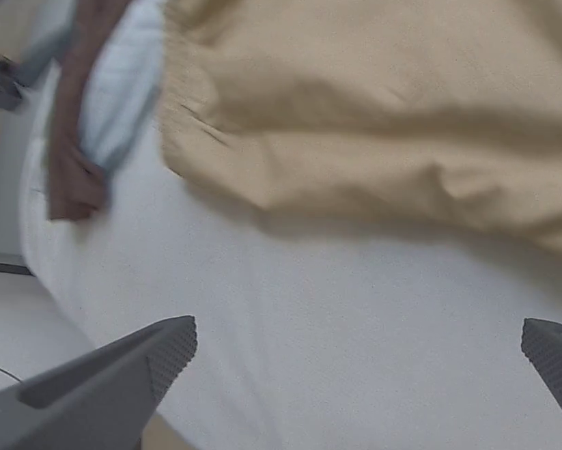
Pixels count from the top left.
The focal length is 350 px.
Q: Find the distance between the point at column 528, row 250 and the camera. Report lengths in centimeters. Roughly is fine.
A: 13
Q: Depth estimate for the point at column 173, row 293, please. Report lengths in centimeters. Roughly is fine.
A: 31
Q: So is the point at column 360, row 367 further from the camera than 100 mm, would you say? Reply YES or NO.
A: YES
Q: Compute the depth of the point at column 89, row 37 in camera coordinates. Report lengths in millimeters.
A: 426
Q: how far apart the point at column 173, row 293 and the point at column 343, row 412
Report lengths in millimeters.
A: 178
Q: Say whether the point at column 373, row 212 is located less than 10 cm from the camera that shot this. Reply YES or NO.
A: NO
